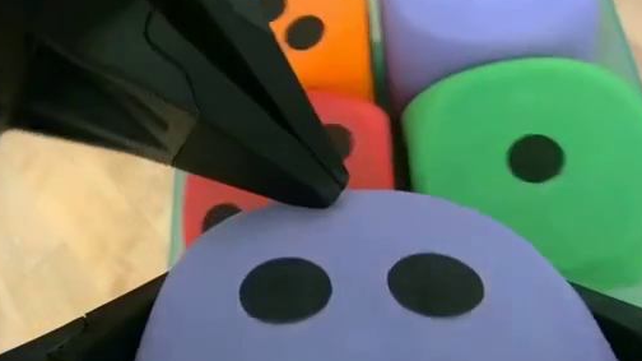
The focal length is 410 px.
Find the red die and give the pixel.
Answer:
(354, 162)

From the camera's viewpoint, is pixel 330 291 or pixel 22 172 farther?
pixel 22 172

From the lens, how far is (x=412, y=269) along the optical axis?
0.075 m

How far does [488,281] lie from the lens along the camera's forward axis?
7.2cm

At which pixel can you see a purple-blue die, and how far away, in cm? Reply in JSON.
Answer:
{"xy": [378, 322], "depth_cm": 6.7}

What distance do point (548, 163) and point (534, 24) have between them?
0.054m

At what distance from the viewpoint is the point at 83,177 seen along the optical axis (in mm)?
269

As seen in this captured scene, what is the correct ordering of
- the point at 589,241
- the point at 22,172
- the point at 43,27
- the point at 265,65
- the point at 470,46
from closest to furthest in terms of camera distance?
the point at 43,27
the point at 265,65
the point at 589,241
the point at 470,46
the point at 22,172

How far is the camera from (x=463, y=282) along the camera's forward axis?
7.2 centimetres

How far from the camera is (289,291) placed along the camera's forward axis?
72 millimetres

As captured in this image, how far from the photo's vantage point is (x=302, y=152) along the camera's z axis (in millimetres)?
89

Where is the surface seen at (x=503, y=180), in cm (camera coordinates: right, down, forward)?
(5.5, 0.0, 12.5)

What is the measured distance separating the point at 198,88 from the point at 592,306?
0.086 m

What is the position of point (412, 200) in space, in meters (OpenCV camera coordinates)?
(0.020, 0.005, 0.091)

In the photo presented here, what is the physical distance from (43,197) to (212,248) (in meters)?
0.246

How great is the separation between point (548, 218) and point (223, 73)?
0.321ft

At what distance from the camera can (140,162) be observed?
26.5 cm

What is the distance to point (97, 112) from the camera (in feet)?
0.245

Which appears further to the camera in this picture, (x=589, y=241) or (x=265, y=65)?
(x=589, y=241)
